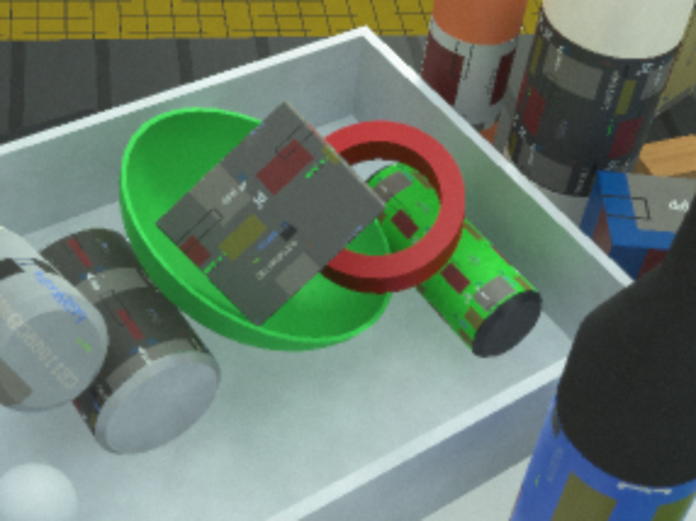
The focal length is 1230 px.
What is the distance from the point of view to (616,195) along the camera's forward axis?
756 millimetres

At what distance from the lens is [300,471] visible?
0.68 m

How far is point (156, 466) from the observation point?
0.68 m

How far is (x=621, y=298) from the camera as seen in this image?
1.651 ft

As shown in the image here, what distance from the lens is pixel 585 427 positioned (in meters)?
0.52

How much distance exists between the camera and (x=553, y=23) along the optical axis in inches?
28.76

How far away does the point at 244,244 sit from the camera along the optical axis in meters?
0.67

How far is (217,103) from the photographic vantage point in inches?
31.51

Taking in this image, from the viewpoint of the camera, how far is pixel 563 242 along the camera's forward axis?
2.412 ft
